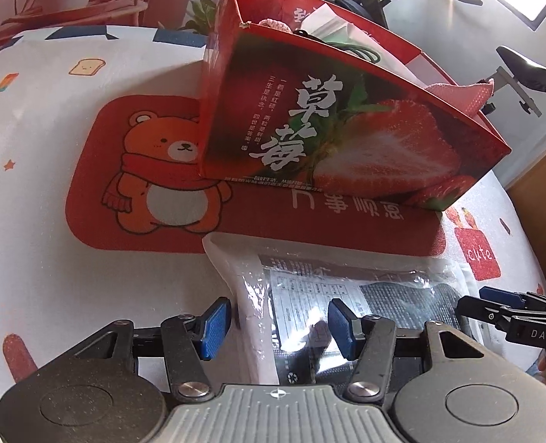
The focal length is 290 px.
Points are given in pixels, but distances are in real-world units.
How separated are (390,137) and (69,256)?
0.817 feet

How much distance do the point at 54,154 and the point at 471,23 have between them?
135.5cm

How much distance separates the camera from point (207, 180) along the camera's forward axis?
0.227 m

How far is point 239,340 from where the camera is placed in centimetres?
16.7

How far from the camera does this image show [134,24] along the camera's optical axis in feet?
1.841

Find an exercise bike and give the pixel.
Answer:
(524, 75)

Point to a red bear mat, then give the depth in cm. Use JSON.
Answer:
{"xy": [149, 175], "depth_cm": 21.0}

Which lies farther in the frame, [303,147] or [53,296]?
[303,147]

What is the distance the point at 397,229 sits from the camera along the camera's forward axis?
10.93 inches

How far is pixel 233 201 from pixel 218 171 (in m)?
0.027

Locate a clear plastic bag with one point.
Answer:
(362,284)

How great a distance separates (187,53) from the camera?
1.109 ft

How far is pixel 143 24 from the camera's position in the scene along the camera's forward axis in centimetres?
57.6

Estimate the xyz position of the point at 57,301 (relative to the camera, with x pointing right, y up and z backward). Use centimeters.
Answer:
(-13.2, -4.7, -13.6)

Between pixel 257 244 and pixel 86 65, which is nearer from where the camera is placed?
pixel 257 244

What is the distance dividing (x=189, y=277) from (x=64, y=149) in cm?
15.8

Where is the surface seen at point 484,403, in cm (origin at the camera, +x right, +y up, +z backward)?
(4.9, -4.1, -4.3)

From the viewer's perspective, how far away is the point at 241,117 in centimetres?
18.0

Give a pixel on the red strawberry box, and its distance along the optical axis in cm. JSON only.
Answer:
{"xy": [342, 129], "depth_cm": 19.9}

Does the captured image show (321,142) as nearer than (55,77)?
Yes

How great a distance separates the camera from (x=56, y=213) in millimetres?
164
